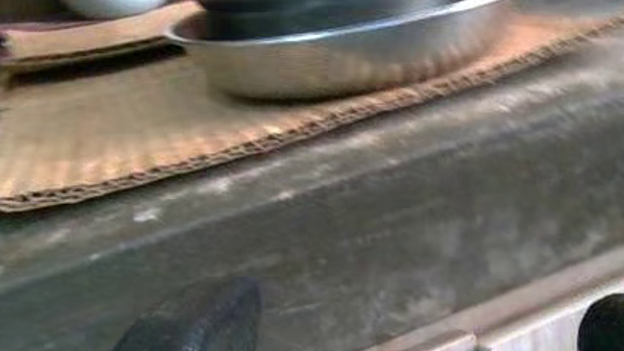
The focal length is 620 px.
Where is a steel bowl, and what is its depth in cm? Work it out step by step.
Location: (362, 58)
Edges: (201, 65), (506, 15)
Apparent span = sqrt((506 - 201)**2 + (65 - 15)**2) = 309 px
True span ~ 12.7 cm
Distance from the camera = focal length * true span / apparent span = 620 * 12.7 / 309 = 25.5 cm
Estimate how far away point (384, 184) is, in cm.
21.4
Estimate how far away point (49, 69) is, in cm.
37.7
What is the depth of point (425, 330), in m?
0.255
